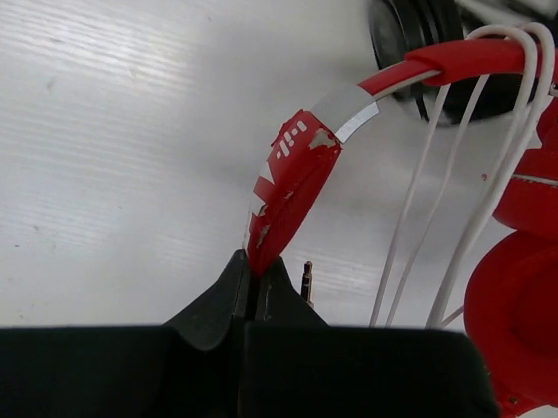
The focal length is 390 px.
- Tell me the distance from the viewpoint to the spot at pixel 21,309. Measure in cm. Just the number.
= 28.3
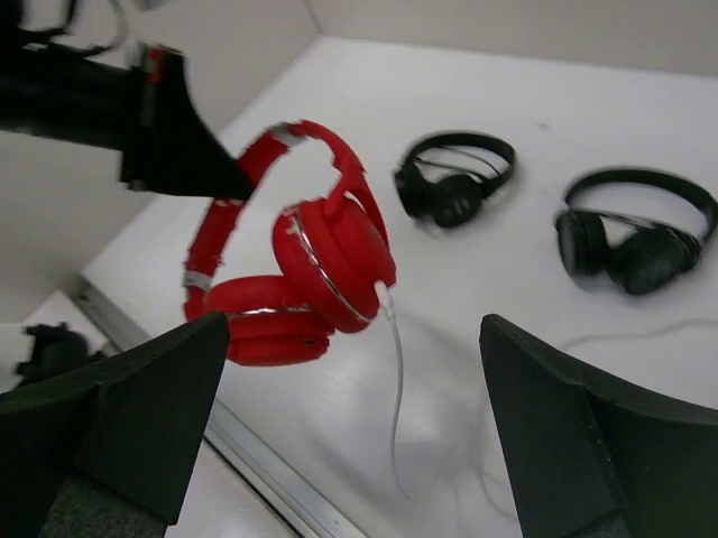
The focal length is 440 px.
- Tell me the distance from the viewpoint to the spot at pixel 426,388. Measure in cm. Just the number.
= 46.1
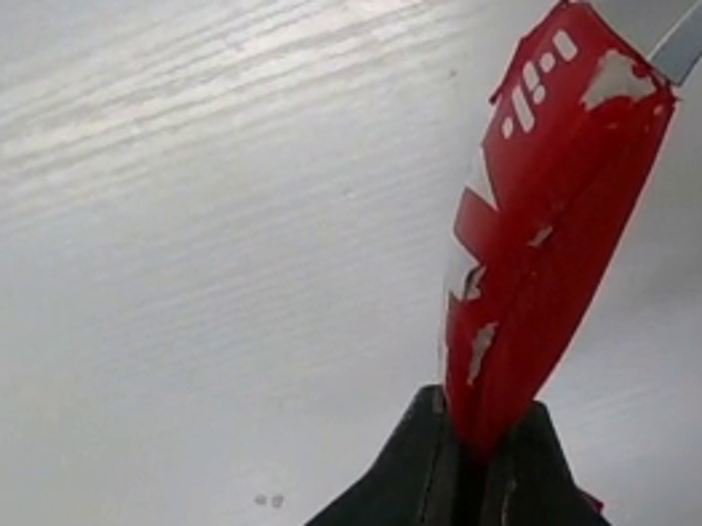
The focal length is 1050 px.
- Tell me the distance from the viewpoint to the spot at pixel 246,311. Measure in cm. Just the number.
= 32.1
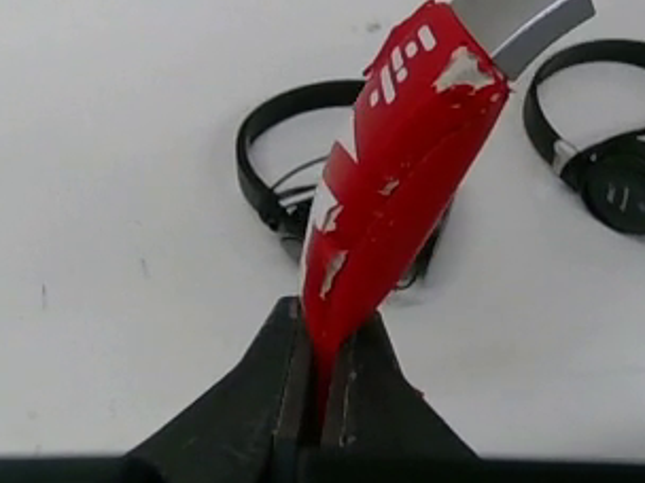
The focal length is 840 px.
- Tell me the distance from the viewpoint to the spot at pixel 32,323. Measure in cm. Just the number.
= 52.8
